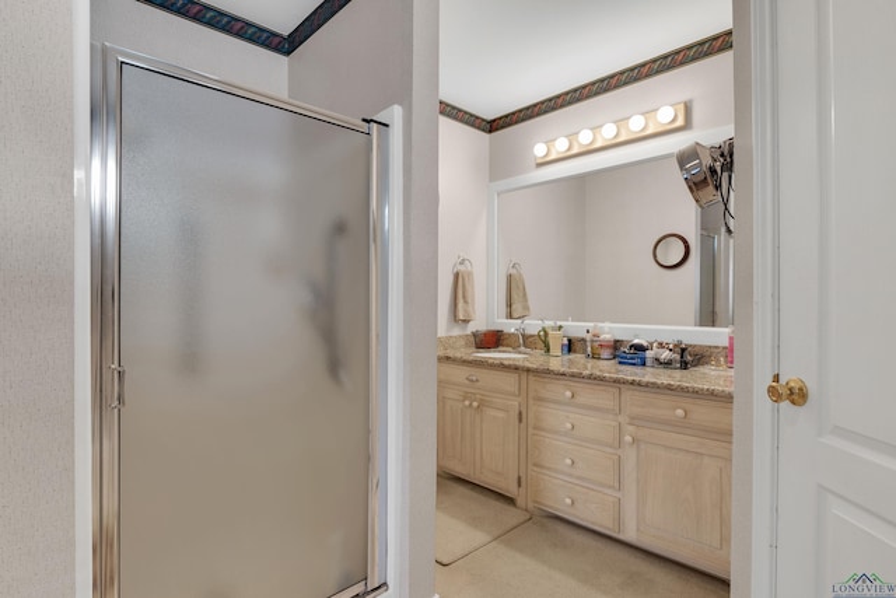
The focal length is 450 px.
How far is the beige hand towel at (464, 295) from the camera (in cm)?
319.5
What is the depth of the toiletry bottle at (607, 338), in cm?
265.2
